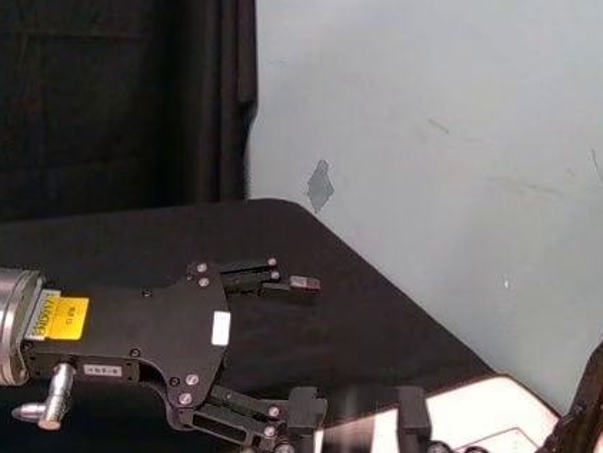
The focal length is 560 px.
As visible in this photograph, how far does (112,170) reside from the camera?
0.925 metres

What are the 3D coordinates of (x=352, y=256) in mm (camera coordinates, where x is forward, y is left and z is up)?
(671, -61, -36)

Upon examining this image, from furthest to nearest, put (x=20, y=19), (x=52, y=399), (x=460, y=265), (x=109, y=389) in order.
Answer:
1. (x=20, y=19)
2. (x=460, y=265)
3. (x=109, y=389)
4. (x=52, y=399)

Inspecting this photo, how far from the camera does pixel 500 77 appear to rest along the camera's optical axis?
0.463 m

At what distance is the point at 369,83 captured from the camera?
2.077 ft

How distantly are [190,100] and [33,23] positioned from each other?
0.236 m

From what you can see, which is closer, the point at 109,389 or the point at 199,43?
the point at 109,389

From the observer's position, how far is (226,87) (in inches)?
34.78

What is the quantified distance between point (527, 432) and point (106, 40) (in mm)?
766

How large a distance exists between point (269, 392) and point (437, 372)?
147mm

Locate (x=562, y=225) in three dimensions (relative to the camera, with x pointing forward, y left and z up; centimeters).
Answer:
(42.3, -20.1, 0.1)

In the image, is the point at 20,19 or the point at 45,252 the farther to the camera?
the point at 20,19

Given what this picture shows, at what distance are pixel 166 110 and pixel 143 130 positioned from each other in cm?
4.9

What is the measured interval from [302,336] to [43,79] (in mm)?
578

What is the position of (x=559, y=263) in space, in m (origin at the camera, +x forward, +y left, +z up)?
(0.428, -0.201, -0.029)

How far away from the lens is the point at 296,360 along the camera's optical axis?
1.577ft

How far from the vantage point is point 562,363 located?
17.07 inches

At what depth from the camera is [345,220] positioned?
28.17 inches

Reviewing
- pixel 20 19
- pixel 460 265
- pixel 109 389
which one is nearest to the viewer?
pixel 109 389

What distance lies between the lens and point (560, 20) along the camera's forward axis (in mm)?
405

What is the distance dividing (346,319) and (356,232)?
6.75 inches

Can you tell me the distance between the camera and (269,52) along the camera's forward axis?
856 mm

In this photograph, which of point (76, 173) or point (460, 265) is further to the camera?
point (76, 173)
